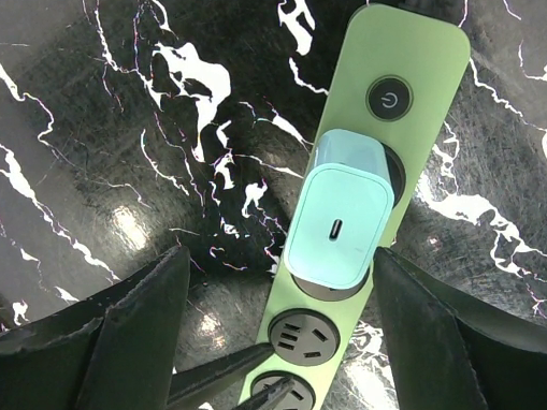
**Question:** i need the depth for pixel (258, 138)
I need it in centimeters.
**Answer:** 20.5 centimetres

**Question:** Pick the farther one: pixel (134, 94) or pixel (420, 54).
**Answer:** pixel (134, 94)

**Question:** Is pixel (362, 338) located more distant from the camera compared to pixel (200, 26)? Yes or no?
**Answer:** yes

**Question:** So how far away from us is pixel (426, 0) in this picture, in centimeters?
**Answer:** 15.3 centimetres

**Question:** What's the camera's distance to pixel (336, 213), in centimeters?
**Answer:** 12.9 centimetres

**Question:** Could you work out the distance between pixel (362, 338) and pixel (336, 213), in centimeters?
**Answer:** 14.2 centimetres

